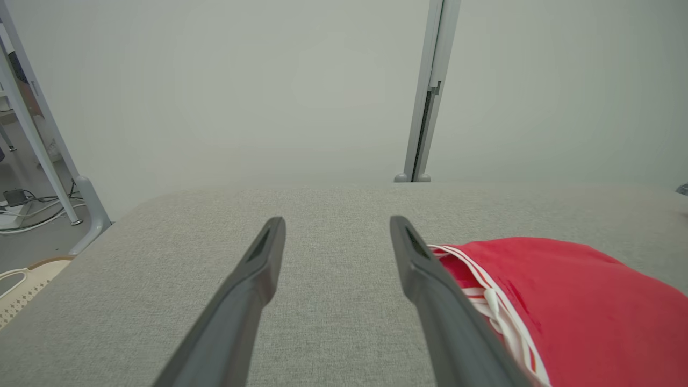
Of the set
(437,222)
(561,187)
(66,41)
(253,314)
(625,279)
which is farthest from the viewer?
(66,41)

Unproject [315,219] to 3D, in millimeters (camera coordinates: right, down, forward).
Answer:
(-41, 19, 361)

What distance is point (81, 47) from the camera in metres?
0.59

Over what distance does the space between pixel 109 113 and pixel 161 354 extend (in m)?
0.78

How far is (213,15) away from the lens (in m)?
0.59

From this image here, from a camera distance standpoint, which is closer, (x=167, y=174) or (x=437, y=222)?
(x=437, y=222)

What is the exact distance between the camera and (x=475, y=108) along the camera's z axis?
2.385 feet

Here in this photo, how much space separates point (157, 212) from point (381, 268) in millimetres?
353

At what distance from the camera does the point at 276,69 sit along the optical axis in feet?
2.14

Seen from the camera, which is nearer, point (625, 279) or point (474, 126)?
point (625, 279)

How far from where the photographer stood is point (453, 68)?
26.48 inches

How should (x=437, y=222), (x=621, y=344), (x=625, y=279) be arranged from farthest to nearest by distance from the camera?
(x=437, y=222) > (x=625, y=279) > (x=621, y=344)

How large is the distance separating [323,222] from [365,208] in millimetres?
71

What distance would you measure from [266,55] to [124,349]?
2.140ft

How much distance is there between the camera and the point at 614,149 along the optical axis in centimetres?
80.4

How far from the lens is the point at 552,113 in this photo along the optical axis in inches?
29.15

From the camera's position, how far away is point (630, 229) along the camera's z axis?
0.37 metres

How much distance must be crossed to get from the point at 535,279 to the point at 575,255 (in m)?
0.07

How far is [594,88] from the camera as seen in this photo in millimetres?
707

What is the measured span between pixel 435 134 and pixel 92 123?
96.3 centimetres

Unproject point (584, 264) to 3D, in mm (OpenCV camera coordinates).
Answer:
(227, 56, 240)

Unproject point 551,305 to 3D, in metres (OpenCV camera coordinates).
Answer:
(0.166, 0.081, 0.205)

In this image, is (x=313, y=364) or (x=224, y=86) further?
(x=224, y=86)
